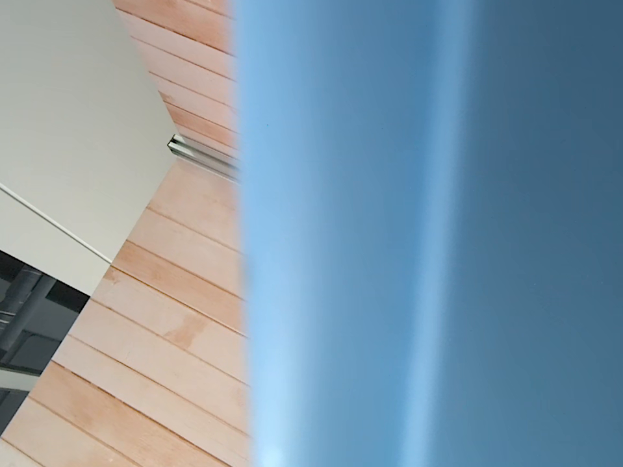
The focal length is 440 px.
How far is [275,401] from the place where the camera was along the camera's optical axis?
0.074 m

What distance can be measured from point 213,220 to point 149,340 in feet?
0.795

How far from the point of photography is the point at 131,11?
2.280ft

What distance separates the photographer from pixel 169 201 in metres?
0.931

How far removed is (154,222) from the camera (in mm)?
920

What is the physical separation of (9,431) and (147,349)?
255 mm

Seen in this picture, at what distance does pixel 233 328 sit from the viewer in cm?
82.0

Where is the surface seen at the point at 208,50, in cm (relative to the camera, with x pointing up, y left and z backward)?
(25.3, 14.9, -66.7)

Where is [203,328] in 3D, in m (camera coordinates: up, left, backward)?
(-0.165, 0.197, -0.828)

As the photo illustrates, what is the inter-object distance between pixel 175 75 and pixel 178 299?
1.245 ft

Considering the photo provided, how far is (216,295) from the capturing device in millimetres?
848

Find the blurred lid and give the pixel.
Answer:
(502, 264)

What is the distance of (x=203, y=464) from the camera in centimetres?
74.2

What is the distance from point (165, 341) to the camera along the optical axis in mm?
829
